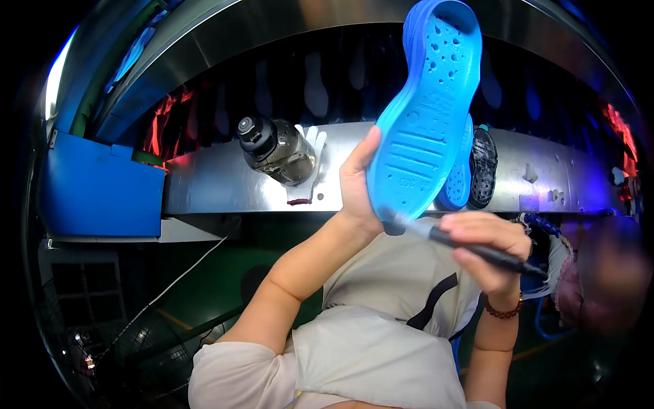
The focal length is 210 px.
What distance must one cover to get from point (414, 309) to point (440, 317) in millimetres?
83

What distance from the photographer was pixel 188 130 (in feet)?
2.29

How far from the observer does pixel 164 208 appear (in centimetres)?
66.3

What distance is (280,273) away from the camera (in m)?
0.29

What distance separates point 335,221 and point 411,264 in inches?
8.47

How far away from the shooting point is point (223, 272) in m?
1.31

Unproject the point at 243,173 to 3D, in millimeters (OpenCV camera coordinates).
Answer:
(-285, -130, 582)

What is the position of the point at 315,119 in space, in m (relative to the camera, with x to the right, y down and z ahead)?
(-0.066, -0.295, 0.595)

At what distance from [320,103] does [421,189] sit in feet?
1.61

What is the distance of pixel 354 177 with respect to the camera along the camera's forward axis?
0.20 metres

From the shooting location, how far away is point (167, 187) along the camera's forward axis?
0.66 metres

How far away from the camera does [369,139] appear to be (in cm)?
17.8

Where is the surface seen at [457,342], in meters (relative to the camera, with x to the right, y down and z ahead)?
(0.388, 0.407, 0.505)

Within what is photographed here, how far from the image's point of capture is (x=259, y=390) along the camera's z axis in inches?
4.82

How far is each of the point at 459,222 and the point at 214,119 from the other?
860mm

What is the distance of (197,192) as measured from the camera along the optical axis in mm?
618

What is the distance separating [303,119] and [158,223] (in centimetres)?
69.0

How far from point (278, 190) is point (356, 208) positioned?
1.291ft
